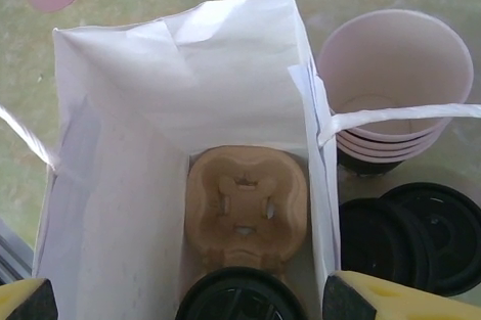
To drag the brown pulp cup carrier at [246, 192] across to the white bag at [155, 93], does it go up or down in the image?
up

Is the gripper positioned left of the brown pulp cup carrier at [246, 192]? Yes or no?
yes

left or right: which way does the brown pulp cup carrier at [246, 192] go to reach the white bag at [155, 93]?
left

